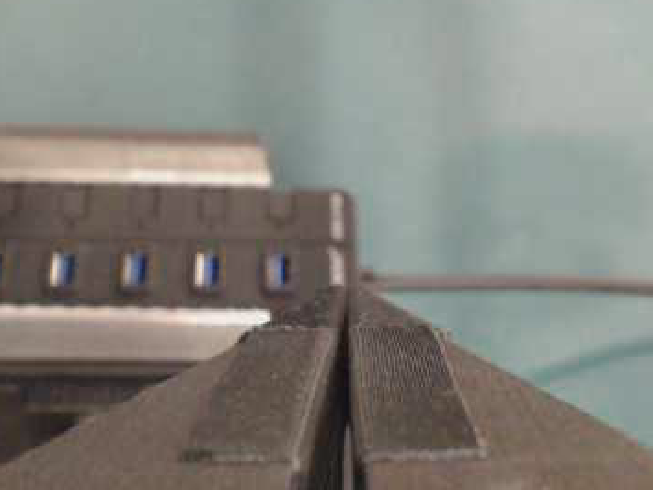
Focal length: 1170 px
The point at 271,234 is 2.2 in above the work surface.
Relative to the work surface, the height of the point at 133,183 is 2.1 in.
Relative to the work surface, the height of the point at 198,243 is 2.2 in.
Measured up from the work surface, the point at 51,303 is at 2.1 in.
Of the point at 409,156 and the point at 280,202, the point at 409,156 is lower.
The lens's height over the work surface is 13.4 in.
